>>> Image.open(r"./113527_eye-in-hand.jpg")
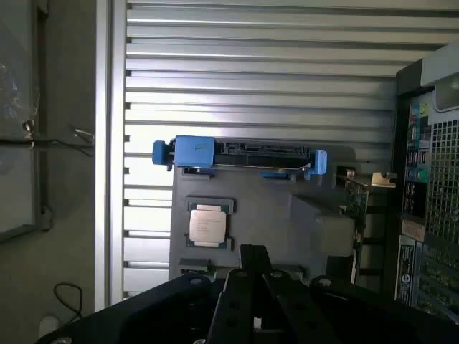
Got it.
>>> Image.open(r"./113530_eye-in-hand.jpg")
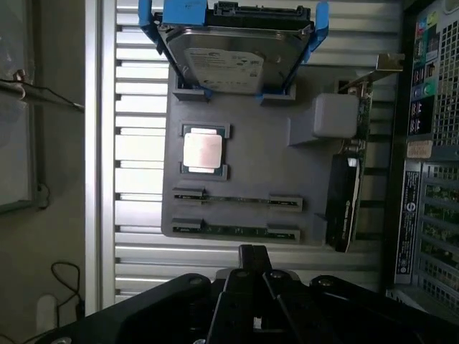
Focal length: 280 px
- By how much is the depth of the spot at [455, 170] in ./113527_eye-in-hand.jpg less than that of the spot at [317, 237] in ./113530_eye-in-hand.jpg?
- 62 millimeters
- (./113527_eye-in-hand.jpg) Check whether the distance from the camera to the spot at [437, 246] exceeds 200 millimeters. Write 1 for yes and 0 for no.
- 1
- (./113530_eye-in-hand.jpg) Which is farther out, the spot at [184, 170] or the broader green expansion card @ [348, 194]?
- The spot at [184, 170]
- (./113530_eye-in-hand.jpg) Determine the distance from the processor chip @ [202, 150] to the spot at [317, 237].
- Around 161 millimeters
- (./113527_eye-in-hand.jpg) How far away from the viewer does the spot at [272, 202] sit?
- Around 341 millimeters
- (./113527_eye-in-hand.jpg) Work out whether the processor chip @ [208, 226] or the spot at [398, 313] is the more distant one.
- The processor chip @ [208, 226]
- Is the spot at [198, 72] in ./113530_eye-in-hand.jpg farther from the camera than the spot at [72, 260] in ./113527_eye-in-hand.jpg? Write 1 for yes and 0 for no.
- 0
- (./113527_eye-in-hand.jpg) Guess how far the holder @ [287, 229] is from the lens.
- Around 342 millimeters
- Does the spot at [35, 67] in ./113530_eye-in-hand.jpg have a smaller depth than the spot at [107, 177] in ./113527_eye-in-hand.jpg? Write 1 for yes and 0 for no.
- 0
